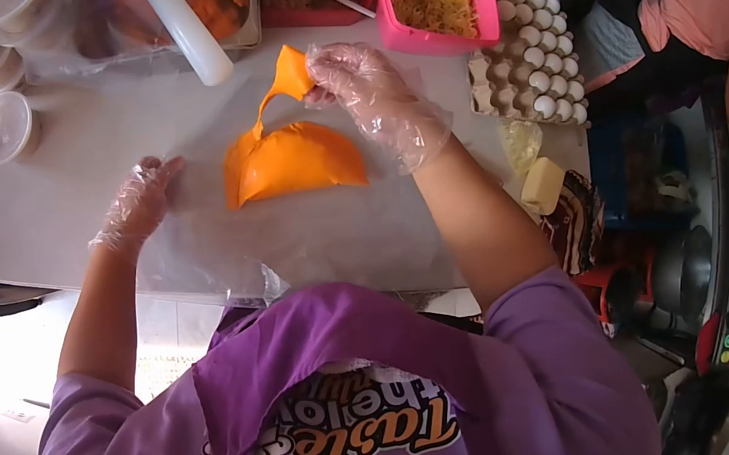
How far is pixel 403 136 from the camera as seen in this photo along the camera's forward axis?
0.309 meters

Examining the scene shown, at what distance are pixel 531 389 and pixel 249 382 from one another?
0.619ft

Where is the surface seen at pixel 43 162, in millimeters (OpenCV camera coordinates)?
(-495, -101, 425)

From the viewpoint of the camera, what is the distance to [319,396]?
0.788 ft

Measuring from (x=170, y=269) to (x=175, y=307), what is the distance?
776 millimetres

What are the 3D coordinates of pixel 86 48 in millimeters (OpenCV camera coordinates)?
(-321, -216, 321)

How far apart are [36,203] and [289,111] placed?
446 mm

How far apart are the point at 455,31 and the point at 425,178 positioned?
1.111ft

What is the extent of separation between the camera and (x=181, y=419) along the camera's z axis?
0.212 m

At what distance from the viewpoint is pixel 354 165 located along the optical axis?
541 mm

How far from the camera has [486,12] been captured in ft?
1.698

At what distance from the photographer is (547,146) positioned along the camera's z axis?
66.5cm

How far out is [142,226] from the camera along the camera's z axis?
1.359 feet

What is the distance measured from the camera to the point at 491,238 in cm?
34.2

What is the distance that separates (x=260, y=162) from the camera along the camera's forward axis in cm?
51.2

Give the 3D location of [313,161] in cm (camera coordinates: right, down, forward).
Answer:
(-7.0, -9.2, 51.5)
